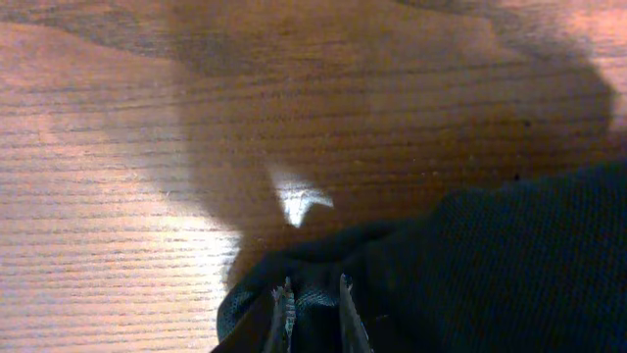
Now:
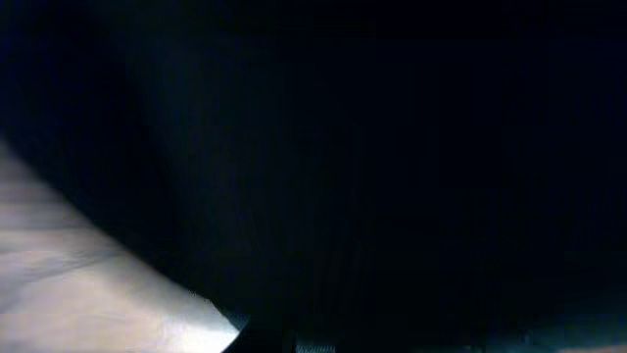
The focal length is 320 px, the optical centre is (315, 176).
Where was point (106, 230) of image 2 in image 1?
out of view
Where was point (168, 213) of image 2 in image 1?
out of view
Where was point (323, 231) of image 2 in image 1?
out of view
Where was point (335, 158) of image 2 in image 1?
out of view
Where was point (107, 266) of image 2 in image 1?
out of view
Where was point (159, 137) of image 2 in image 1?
out of view
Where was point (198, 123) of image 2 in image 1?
out of view
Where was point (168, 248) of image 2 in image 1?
out of view
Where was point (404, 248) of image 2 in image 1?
out of view
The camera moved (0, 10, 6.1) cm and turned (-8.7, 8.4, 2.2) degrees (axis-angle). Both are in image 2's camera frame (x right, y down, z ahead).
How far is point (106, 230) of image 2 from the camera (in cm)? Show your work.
In image 1: out of view, so can't triangulate
Depth by eye ≈ 9.7 cm
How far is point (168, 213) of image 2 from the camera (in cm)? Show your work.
In image 1: out of view, so can't triangulate
Depth by eye ≈ 9.8 cm
